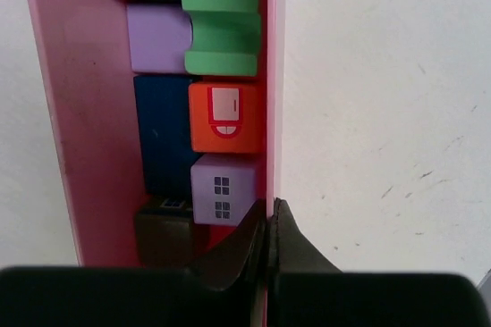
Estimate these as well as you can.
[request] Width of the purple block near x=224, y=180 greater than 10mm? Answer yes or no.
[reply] yes
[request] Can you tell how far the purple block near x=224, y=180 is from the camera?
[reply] 15.7cm
